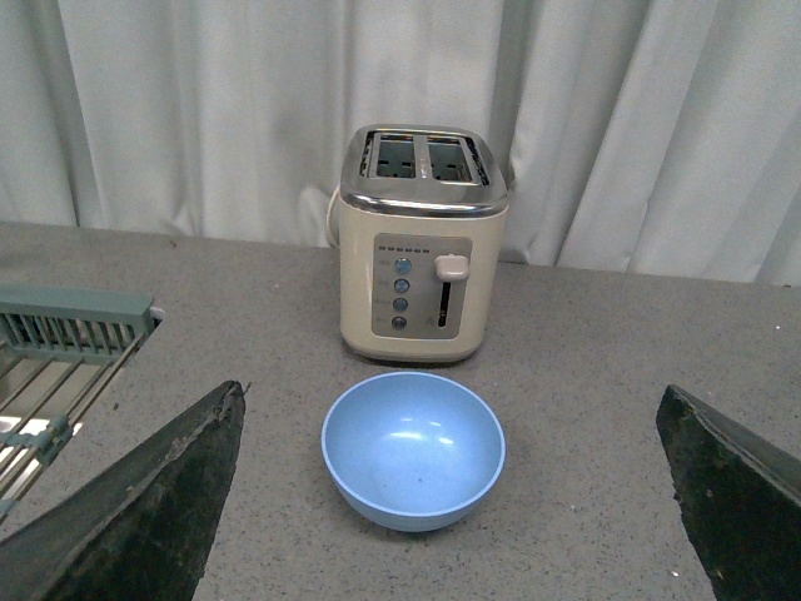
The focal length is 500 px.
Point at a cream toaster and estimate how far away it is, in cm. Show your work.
Pixel: (423, 276)
Edge pixels: (339, 240), (500, 247)
Size in the image = √((500 − 339)² + (247 − 240)²) = 161 px
Physical size ≈ 14.6 cm
Distance from the camera = focal length × physical size / size in the image = 500 × 14.6 / 161 = 45.3 cm
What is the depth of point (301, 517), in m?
0.371
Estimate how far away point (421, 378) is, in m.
0.426
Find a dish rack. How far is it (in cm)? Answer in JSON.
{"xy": [68, 338], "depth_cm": 60.5}
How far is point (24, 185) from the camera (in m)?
0.711
